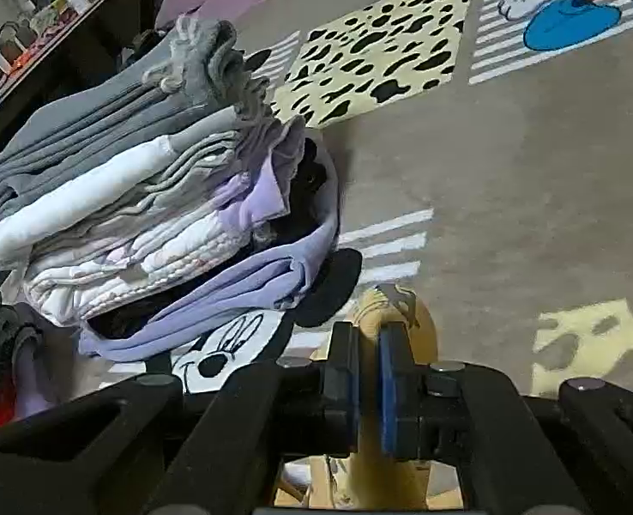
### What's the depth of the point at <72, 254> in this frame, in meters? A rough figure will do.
0.48

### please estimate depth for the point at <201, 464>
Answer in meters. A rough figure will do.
0.07

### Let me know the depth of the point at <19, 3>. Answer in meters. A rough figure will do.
1.96

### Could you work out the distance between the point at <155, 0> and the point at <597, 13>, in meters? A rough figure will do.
1.63

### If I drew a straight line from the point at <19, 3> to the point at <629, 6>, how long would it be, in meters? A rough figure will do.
2.13

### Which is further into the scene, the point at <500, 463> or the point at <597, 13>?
point at <597, 13>

